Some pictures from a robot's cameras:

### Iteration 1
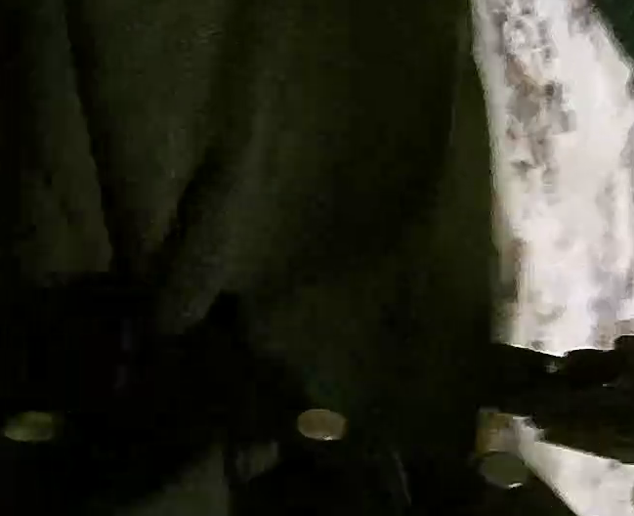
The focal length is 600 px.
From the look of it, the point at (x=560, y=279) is four hundred eighty millimetres from the camera.
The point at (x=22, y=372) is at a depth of one hundred fifteen millimetres.

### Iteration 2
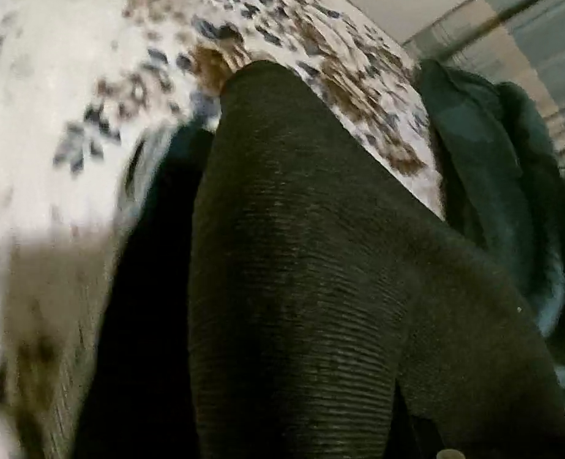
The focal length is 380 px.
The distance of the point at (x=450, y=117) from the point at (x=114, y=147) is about seven hundred ten millimetres.
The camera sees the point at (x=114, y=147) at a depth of three hundred twenty-four millimetres.
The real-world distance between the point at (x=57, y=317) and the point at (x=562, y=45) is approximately one thousand five hundred eighteen millimetres.
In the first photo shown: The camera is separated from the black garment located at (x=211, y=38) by one hundred forty-five millimetres.
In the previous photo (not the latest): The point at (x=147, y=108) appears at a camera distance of one hundred twenty-nine millimetres.
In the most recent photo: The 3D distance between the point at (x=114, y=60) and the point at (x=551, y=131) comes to one thousand five hundred seventy-three millimetres.
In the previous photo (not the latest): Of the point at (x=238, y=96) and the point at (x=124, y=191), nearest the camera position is the point at (x=124, y=191).
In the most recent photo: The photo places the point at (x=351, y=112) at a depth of six hundred six millimetres.
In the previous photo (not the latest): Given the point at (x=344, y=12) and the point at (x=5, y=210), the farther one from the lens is the point at (x=344, y=12).
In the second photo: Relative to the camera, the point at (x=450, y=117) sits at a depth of seven hundred sixty-five millimetres.
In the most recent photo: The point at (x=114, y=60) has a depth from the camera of three hundred fifty-nine millimetres.
